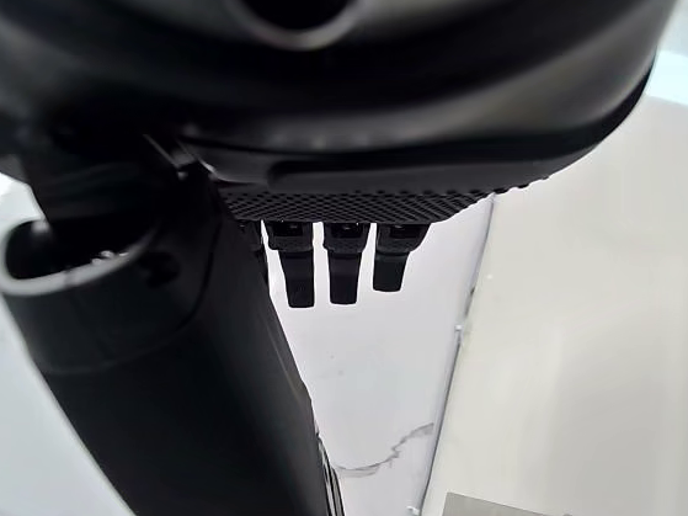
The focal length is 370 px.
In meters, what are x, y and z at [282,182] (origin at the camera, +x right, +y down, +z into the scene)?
(-0.010, -0.012, 0.061)

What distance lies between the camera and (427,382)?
0.46 metres

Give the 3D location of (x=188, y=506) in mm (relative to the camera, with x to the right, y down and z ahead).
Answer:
(-26, 41, 57)

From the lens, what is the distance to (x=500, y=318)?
1.512 ft

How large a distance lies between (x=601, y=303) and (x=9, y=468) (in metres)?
0.60

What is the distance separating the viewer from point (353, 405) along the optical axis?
0.45 meters

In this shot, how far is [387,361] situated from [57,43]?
0.47m

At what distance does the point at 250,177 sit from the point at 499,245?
508 mm

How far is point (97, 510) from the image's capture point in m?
0.36

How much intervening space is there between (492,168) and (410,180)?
0.01 meters

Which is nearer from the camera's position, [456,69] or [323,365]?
[456,69]

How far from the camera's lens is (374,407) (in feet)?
1.48

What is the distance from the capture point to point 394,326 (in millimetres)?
495

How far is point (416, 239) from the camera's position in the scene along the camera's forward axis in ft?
0.50

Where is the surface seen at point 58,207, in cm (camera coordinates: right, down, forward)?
(-3.7, -0.7, 4.7)

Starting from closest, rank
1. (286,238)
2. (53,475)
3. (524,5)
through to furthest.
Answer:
(524,5)
(286,238)
(53,475)

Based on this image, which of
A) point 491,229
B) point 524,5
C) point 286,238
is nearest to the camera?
point 524,5

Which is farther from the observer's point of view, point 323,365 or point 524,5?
point 323,365

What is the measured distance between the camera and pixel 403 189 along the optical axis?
0.220ft

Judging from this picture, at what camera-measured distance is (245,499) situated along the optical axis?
2.37 inches

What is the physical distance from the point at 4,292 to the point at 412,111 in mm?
58

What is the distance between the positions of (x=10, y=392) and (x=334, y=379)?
38.0cm

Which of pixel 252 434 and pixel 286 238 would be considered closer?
pixel 252 434
